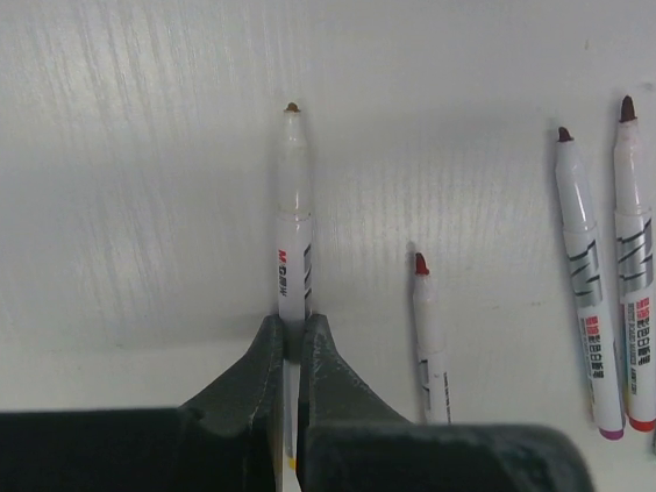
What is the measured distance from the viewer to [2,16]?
0.105m

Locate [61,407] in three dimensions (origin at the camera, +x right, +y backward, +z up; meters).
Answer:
(-0.092, -0.153, -0.056)

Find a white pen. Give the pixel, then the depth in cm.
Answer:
(292,221), 12.8 cm

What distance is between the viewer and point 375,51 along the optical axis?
0.117 metres

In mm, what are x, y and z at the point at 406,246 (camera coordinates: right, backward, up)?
(24, -142, 0)

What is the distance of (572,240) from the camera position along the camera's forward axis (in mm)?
142

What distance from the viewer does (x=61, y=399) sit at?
0.498ft

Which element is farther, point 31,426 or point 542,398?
point 542,398

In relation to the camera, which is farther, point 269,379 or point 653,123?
point 653,123

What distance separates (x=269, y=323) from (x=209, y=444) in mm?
91

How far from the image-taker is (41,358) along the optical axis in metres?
0.144

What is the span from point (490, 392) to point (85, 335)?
5.71 inches

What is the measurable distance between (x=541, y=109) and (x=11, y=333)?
17.4cm

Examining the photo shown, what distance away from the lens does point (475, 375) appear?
0.167 meters

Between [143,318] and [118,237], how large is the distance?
28 millimetres

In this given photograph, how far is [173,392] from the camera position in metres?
0.156

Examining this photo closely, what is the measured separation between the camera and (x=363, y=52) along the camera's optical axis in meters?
0.117

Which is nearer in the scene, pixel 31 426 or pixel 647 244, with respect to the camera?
pixel 31 426
